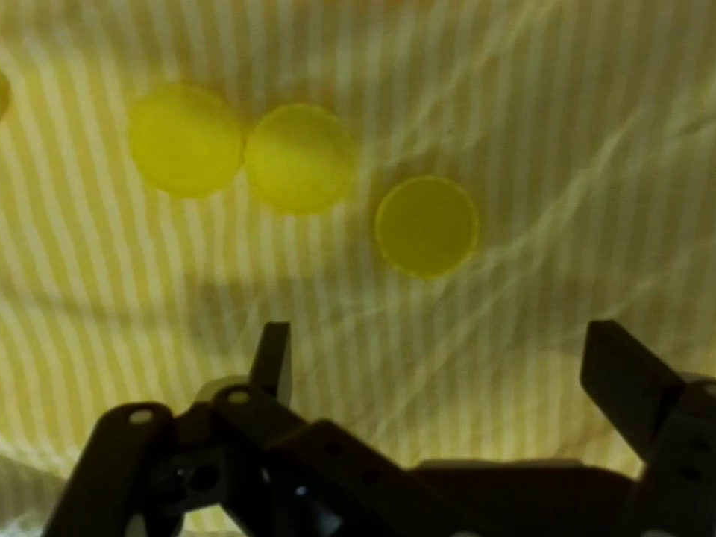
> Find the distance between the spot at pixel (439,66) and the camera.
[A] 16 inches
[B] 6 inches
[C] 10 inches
B
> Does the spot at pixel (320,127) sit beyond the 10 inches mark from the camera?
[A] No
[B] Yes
A
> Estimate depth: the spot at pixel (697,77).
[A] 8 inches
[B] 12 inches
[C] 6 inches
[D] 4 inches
C
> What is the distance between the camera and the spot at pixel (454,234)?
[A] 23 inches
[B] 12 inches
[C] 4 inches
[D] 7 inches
D
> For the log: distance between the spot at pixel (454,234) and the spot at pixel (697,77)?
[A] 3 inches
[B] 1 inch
A
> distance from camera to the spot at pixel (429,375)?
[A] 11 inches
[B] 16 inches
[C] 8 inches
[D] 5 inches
C
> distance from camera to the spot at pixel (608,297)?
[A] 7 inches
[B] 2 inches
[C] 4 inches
A
